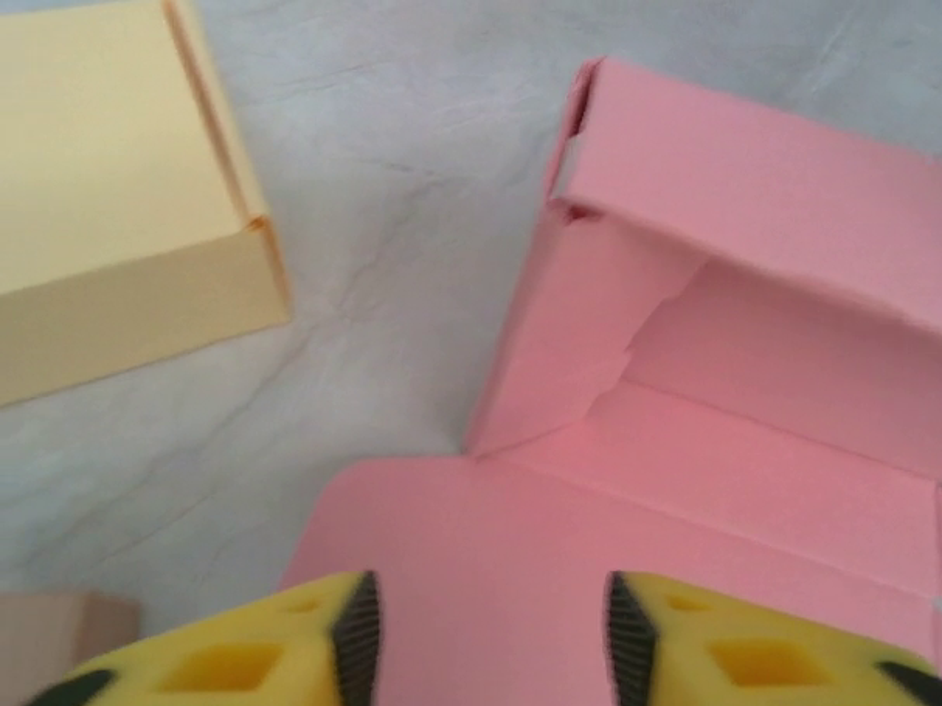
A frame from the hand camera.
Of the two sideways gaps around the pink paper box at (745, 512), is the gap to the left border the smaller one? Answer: no
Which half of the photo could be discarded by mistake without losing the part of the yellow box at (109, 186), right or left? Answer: right
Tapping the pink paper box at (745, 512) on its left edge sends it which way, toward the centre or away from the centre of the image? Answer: away from the centre
